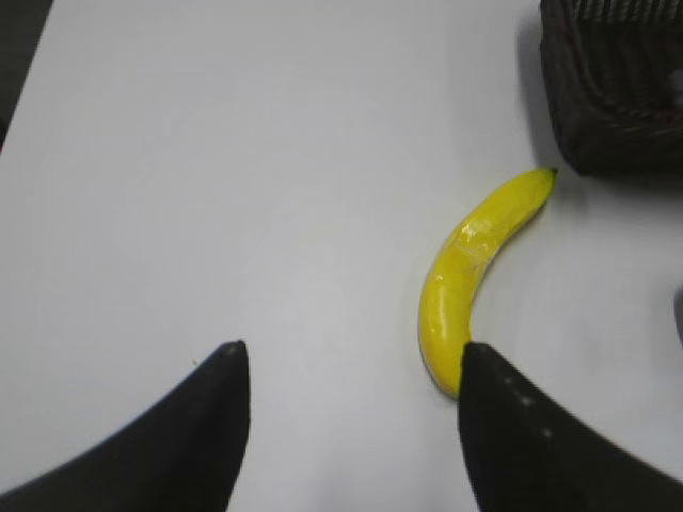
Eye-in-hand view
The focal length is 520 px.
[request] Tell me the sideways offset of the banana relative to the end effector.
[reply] 8.6 centimetres to the right.
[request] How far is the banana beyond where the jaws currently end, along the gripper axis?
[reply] 24.7 centimetres.
